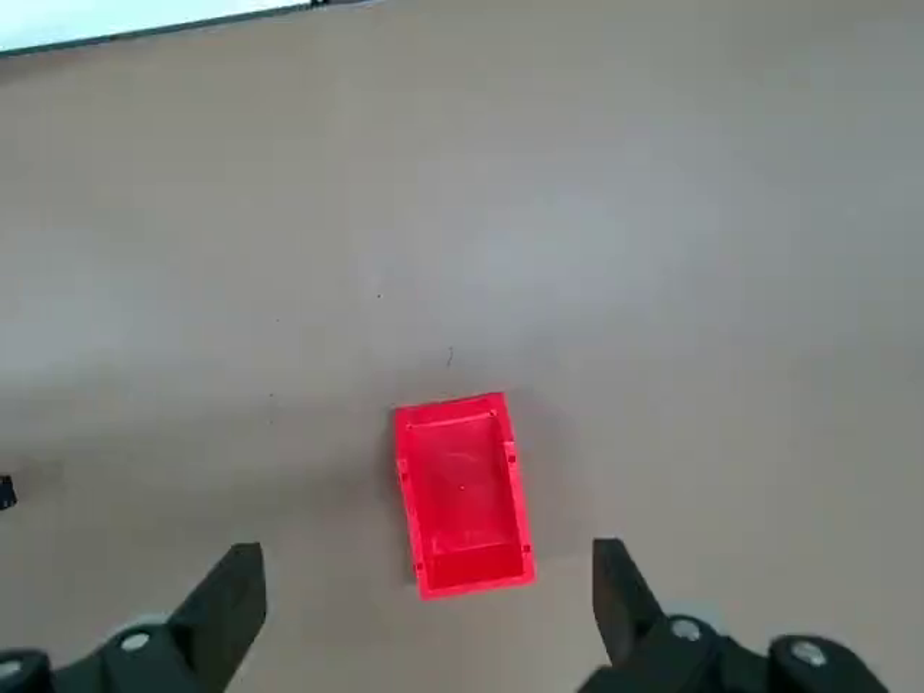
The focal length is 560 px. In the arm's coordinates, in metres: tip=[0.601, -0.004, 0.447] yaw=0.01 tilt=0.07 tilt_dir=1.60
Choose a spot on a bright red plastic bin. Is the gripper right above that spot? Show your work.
Bright red plastic bin: pixel (462, 495)
Going straight down, the gripper lands at: (458, 383)
Gap right in the picture ≈ 0.005 m
Gap up in the picture ≈ -0.119 m
Picture right, in the arm's axes = (cos(yaw), sin(yaw)) = (cos(0.01), sin(0.01)) = (1.000, 0.010)
Picture up, in the arm's axes = (-sin(yaw), cos(yaw)) = (-0.010, 1.000)
Move = gap right × picture right + gap up × picture up = 0.005 × (1.000, 0.010) + (-0.119) × (-0.010, 1.000) = (0.006, -0.119) m
Goal = tip + move = (0.601, -0.004) + (0.006, -0.119) = (0.607, -0.123) m
Length of the move = √(0.006² + (-0.119)²) = 0.119 m
Lined up (within 0.02 m)? 0.119 ≥ 0.02, so no
